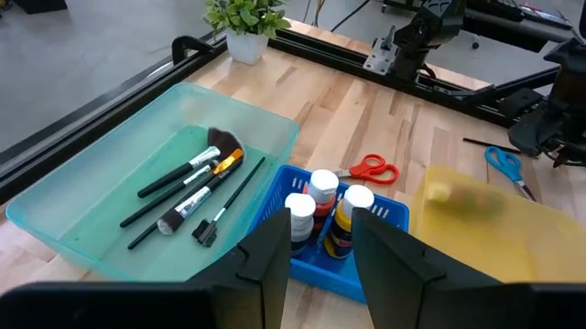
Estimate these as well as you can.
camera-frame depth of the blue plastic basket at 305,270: 10.8 in.
